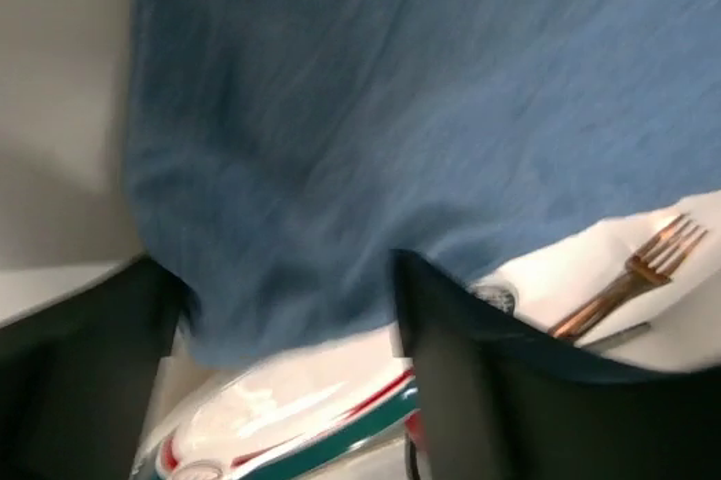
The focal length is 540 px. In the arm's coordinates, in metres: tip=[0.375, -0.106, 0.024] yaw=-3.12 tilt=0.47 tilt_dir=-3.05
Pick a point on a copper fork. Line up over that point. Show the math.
Copper fork: at (655, 262)
Going straight down, the gripper lands at: (283, 259)
Offset right in the picture ≈ 0.332 m
Offset up in the picture ≈ -0.236 m
Picture right, in the arm's axes = (cos(yaw), sin(yaw)) = (cos(-3.12), sin(-3.12)) = (-1.000, -0.022)
Picture up, in the arm's axes = (-sin(yaw), cos(yaw)) = (0.022, -1.000)
Move = offset right × picture right + offset up × picture up = 0.332 × (-1.000, -0.022) + (-0.236) × (0.022, -1.000) = (-0.337, 0.229) m
New position = tip + move = (0.375, -0.106) + (-0.337, 0.229) = (0.038, 0.123) m
Length of the move = √((-0.337)² + 0.229²) = 0.407 m
Lined up before the move (within 0.02 m)? 0.407 ≥ 0.02, so no
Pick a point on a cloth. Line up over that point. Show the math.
Cloth: at (460, 63)
Going straight down, the gripper lands at: (283, 259)
Offset right in the picture ≈ 0.054 m
Offset up in the picture ≈ 0.043 m
Picture right, in the arm's axes = (cos(yaw), sin(yaw)) = (cos(-3.12), sin(-3.12)) = (-1.000, -0.022)
Picture up, in the arm's axes = (-sin(yaw), cos(yaw)) = (0.022, -1.000)
Move = offset right × picture right + offset up × picture up = 0.054 × (-1.000, -0.022) + 0.043 × (0.022, -1.000) = (-0.053, -0.044) m
New position = tip + move = (0.375, -0.106) + (-0.053, -0.044) = (0.322, -0.150) m
Length of the move = √((-0.053)² + (-0.044)²) = 0.069 m
Lined up before the move (within 0.02 m)? 0.069 ≥ 0.02, so no
